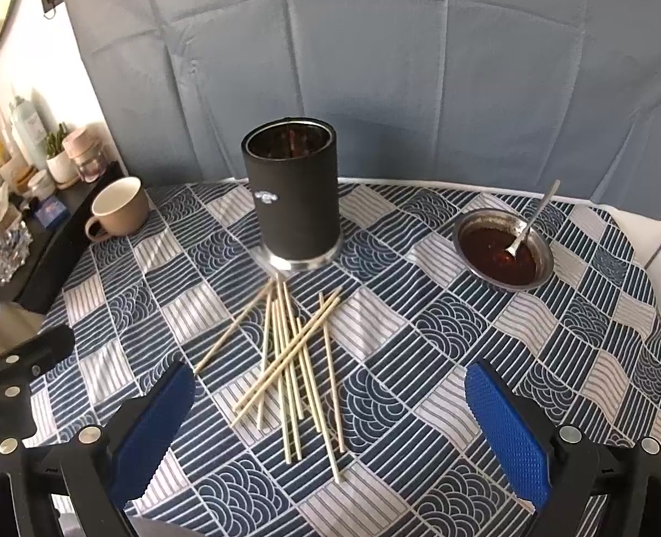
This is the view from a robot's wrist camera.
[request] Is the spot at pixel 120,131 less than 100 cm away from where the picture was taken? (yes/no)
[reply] Yes.
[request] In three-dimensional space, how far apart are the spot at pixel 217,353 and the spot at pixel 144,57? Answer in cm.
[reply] Around 45.9 cm.
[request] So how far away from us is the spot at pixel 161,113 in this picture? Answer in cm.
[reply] Around 46.9 cm.
